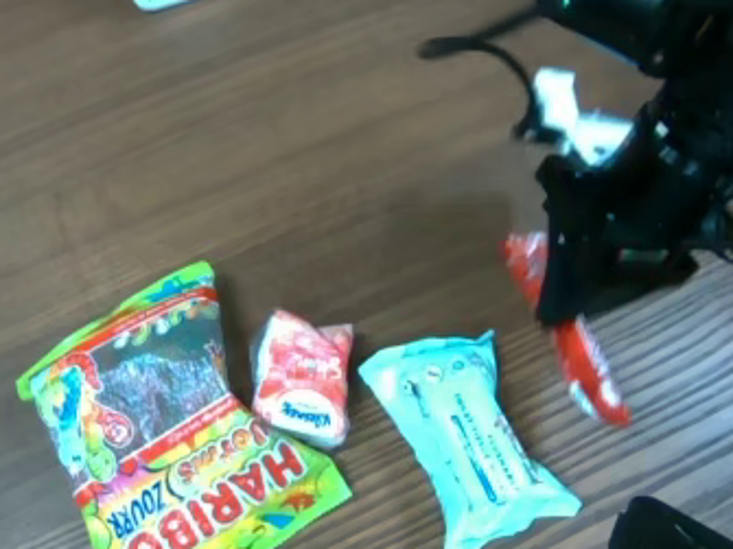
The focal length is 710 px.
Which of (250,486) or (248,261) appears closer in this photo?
(250,486)

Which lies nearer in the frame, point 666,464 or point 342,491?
point 342,491

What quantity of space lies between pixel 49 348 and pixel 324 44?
31.2 cm

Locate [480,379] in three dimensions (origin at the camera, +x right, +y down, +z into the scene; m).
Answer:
(0.062, 0.059, 0.414)

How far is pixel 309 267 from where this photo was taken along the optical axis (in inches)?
18.57

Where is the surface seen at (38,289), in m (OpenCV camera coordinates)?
(-0.217, 0.010, 0.444)

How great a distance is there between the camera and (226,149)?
1.664 feet

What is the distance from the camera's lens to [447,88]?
550mm

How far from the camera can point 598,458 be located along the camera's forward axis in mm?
437

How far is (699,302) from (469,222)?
154 millimetres

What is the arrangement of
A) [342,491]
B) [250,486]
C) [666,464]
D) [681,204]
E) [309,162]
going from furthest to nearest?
1. [309,162]
2. [666,464]
3. [342,491]
4. [250,486]
5. [681,204]

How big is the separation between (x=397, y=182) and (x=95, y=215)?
0.21 meters

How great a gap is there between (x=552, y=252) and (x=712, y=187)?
0.274 feet

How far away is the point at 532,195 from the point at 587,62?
134 millimetres

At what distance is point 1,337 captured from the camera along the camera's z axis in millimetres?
426

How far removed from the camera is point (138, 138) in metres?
0.50

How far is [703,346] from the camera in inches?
18.77

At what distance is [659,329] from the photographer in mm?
479

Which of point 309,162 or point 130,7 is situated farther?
point 130,7

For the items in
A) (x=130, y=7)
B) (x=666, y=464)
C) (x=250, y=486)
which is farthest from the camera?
(x=130, y=7)

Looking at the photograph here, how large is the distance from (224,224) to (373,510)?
210 mm

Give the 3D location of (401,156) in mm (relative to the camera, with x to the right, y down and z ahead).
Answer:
(23, -84, 519)

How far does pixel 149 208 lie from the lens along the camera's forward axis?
480 mm
